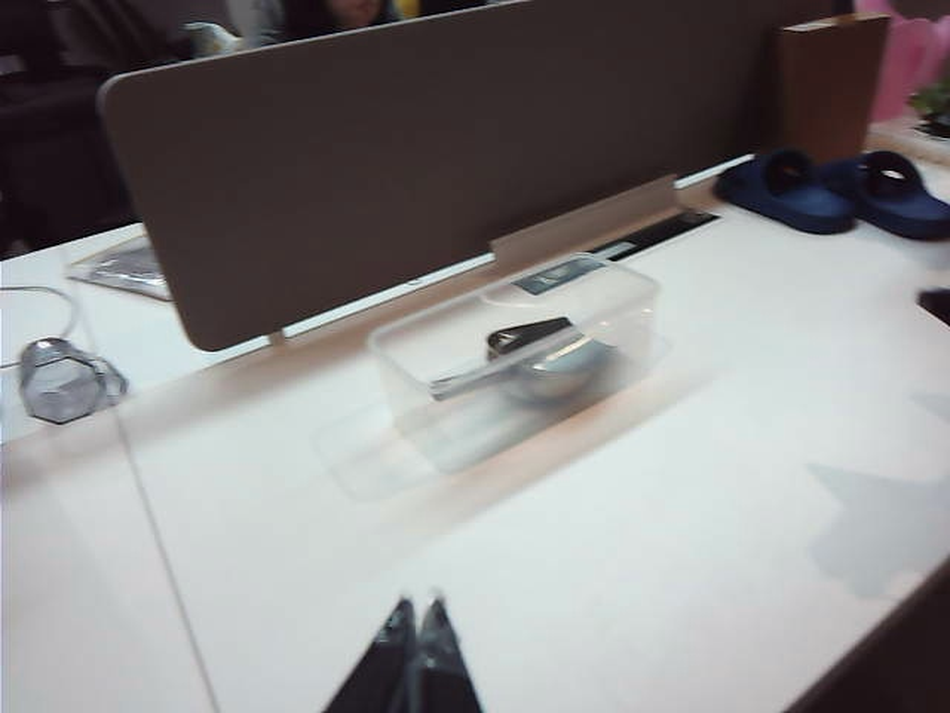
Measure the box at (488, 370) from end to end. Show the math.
Physical span ≈ 28.7 cm
Opposite edges: (392, 408), (654, 307)
Span in the image = √((654 - 392)² + (408 - 307)²) = 281 px
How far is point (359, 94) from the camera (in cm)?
76.9
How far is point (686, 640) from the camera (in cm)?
46.0
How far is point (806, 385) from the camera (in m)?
0.679
